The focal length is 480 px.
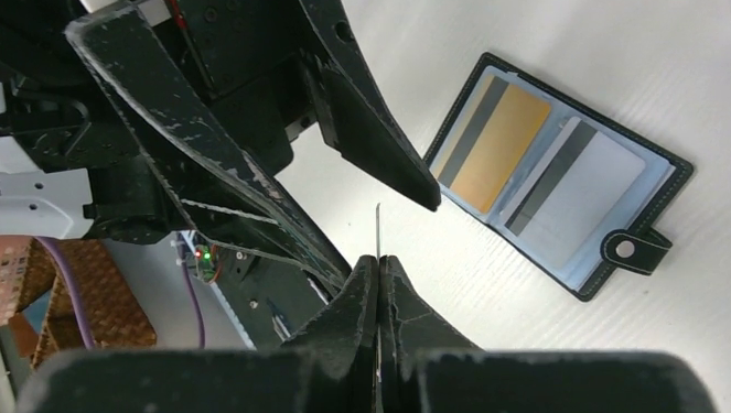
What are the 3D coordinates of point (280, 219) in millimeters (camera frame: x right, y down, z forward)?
(-31, 5, 176)

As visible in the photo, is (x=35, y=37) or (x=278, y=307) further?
(x=278, y=307)

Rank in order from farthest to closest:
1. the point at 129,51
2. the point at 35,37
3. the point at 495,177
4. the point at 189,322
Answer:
the point at 189,322
the point at 495,177
the point at 35,37
the point at 129,51

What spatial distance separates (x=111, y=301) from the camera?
2.161 feet

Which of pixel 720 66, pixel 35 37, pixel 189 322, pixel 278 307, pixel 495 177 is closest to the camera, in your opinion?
pixel 35 37

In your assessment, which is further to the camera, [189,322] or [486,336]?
[189,322]

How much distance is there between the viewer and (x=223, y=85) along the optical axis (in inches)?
7.60

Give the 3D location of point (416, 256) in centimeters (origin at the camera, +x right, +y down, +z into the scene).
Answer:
(4.1, 4.0, 38.4)

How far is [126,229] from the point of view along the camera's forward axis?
44.5 cm

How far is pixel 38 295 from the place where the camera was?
779 mm

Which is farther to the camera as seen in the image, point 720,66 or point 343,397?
point 720,66

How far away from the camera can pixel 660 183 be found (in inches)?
10.40

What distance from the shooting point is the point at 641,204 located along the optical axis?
10.63 inches

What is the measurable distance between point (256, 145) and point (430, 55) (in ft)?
0.67

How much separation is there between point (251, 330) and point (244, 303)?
3.1 cm

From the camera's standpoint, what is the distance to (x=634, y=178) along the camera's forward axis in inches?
10.71

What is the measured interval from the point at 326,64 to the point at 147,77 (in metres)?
0.07

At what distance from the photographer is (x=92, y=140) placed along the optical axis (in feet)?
0.92

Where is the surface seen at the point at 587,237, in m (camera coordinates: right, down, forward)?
(0.138, 0.019, 0.291)

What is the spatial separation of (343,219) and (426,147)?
108mm

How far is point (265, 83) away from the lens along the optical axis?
0.21m

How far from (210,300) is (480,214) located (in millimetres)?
373

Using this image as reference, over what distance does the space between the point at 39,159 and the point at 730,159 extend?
39.4 cm
